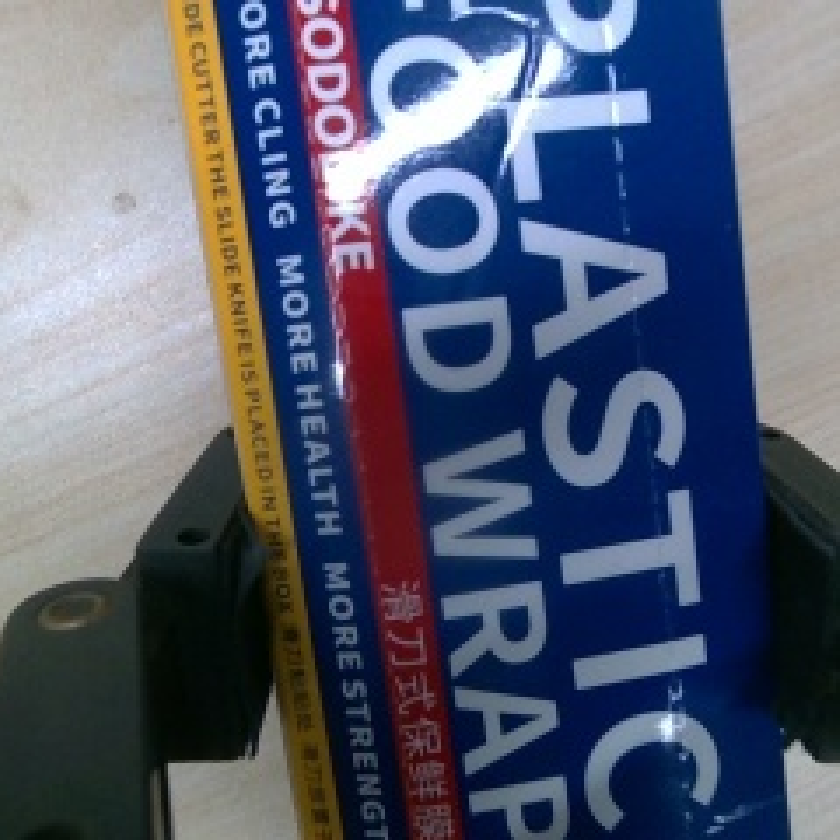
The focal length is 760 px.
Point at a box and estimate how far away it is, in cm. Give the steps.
Location: (463, 155)
Endpoints: (241, 438), (750, 394)
Size in pixels = √((750 - 241)² + (438 - 394)²) = 511 px
Actual size ≈ 4.3 cm
Depth = focal length × actual size / size in pixels = 760 × 4.3 / 511 = 6.4 cm
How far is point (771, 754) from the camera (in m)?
0.071
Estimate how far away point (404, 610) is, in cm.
6.3
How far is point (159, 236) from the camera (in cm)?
11.7
